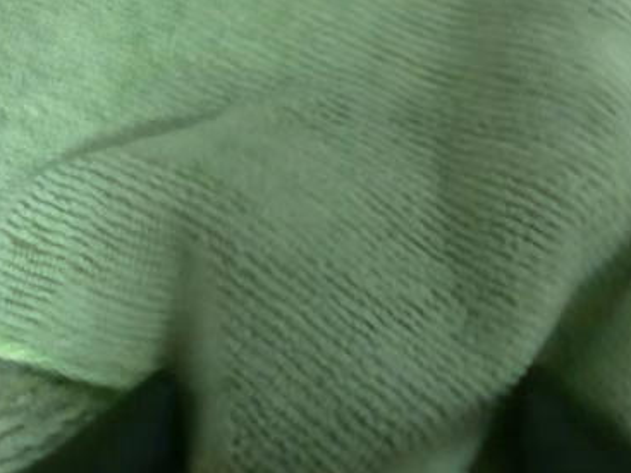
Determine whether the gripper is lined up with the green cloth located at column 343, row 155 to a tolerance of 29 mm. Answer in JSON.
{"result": false}
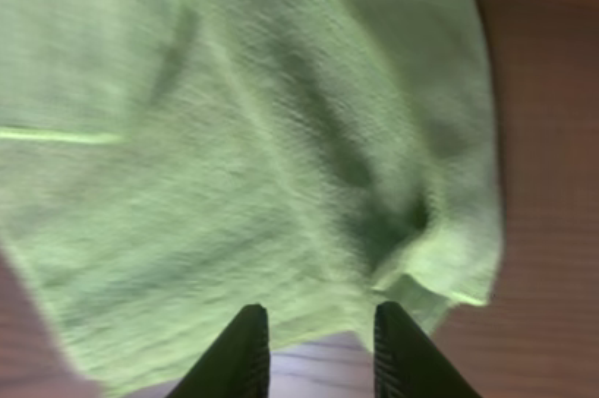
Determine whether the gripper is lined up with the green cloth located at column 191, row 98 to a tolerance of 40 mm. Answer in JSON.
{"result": false}
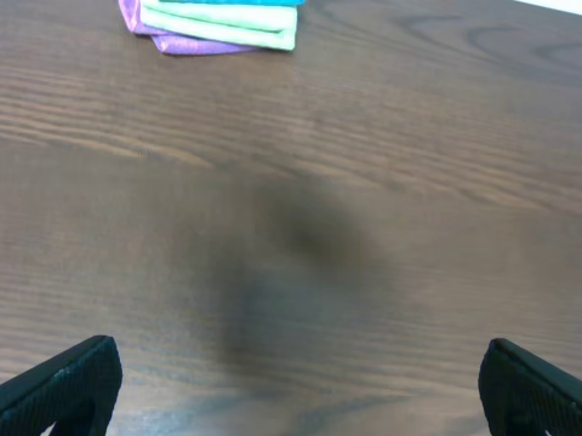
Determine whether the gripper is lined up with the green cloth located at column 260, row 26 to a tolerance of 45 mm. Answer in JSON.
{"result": false}
